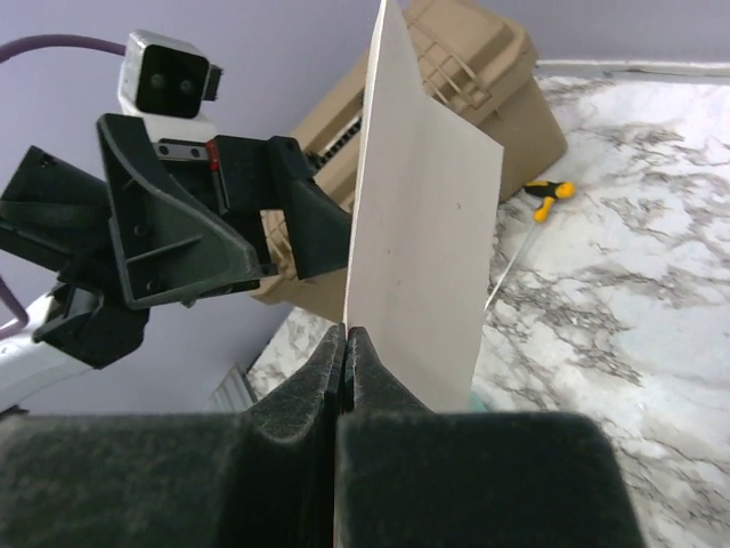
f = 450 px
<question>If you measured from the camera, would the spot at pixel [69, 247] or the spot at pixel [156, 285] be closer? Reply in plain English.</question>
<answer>Measured from the camera, the closer of the spot at pixel [69, 247] and the spot at pixel [156, 285] is the spot at pixel [156, 285].</answer>
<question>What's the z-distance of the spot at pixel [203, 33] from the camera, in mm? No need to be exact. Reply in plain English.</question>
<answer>Seen from the camera, the spot at pixel [203, 33] lies at a depth of 657mm.</answer>
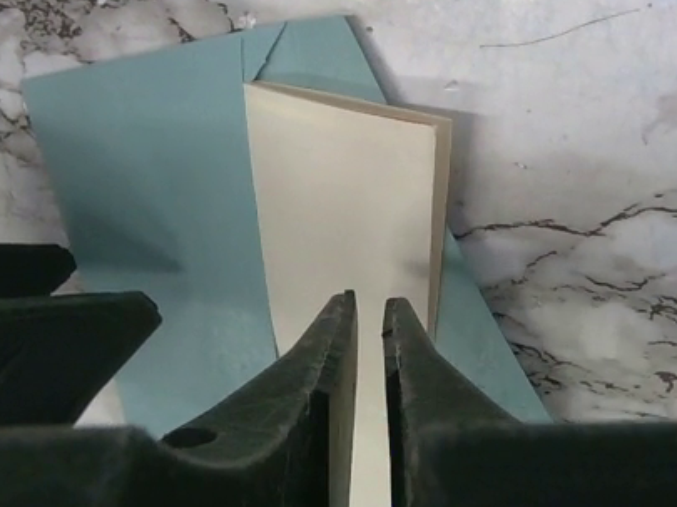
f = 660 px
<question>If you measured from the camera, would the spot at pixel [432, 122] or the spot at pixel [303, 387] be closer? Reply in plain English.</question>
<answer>Measured from the camera, the closer of the spot at pixel [432, 122] and the spot at pixel [303, 387] is the spot at pixel [303, 387].</answer>
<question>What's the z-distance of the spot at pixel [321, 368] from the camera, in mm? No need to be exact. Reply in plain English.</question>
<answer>Seen from the camera, the spot at pixel [321, 368] lies at a depth of 104mm.</answer>
